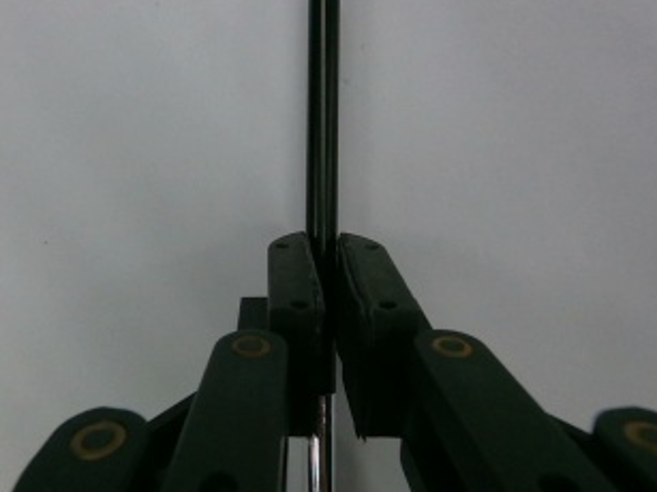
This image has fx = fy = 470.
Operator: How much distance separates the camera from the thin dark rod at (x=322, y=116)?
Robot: approximately 93 mm
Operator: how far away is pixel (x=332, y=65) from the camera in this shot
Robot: approximately 93 mm
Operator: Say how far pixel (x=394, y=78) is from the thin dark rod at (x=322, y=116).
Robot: approximately 34 mm
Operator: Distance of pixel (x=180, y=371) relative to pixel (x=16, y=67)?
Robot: approximately 89 mm
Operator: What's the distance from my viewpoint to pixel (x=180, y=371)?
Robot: approximately 114 mm
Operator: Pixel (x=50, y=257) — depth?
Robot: approximately 112 mm
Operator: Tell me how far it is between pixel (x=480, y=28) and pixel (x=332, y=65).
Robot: approximately 48 mm
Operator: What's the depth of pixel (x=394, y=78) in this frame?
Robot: approximately 117 mm
